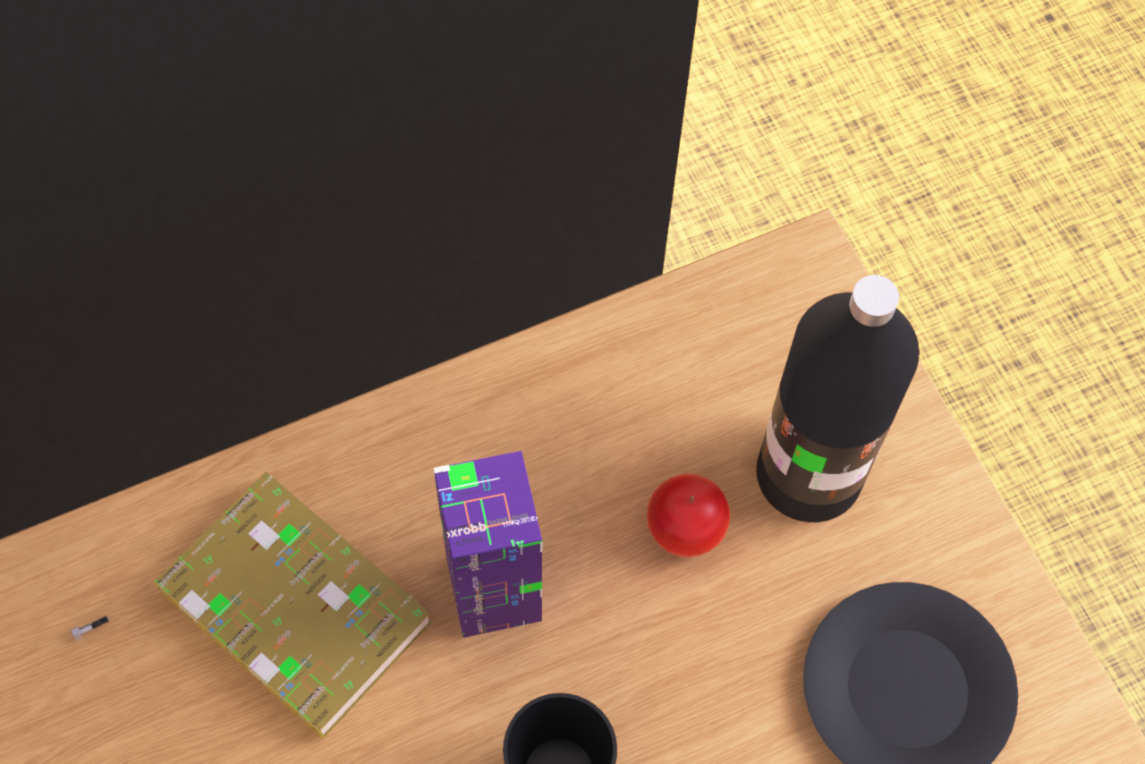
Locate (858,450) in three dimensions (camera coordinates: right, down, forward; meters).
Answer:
(0.209, 0.050, 1.278)

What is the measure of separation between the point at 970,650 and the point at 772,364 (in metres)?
0.287

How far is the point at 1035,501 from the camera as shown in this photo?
215.1cm

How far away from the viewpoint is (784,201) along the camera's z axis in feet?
7.626

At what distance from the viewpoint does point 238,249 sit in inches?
67.04

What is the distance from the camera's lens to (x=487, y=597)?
1287mm

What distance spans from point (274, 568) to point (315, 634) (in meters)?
0.064

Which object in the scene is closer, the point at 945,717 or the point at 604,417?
the point at 945,717

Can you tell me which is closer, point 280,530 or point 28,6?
point 28,6

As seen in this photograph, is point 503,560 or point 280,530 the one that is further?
point 280,530

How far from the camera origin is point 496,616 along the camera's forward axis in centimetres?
133.5

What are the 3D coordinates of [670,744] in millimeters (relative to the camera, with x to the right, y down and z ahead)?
(75, 277, 1334)

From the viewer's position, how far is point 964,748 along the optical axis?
52.18 inches

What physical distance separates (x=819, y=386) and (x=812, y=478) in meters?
0.146

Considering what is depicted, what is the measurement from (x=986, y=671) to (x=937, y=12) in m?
1.349

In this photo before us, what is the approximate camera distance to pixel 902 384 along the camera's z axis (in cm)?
120.3

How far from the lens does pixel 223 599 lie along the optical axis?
4.430ft
